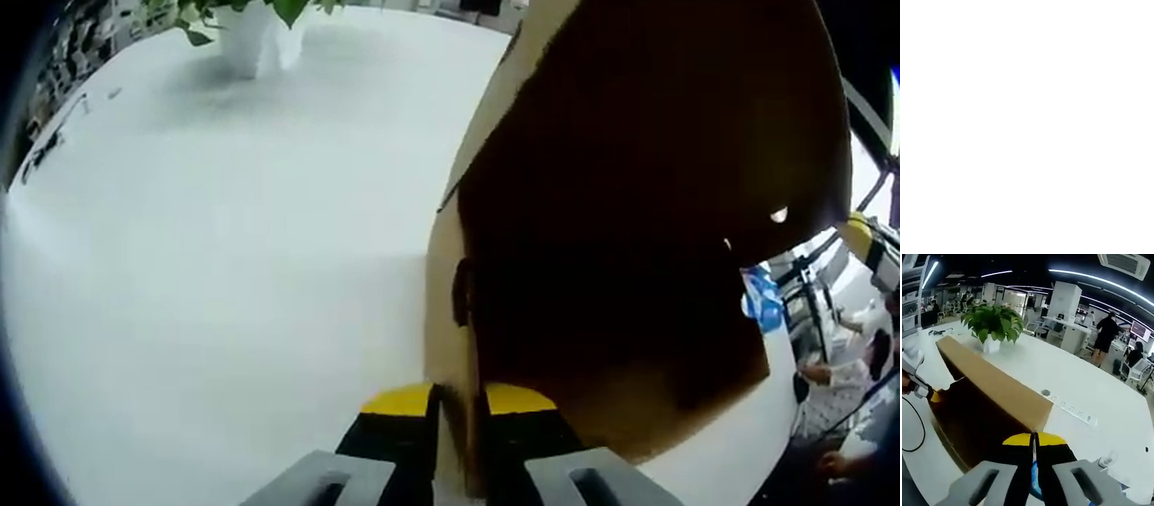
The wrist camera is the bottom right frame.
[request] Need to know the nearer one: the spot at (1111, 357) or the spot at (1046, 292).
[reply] The spot at (1111, 357) is closer.
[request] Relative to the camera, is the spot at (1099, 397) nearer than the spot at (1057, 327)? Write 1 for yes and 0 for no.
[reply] 1
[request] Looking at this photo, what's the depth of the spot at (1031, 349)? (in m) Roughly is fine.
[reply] The depth is 0.9 m.
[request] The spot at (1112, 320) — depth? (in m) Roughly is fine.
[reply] That's 1.8 m.
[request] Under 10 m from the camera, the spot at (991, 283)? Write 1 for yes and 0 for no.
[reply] 1
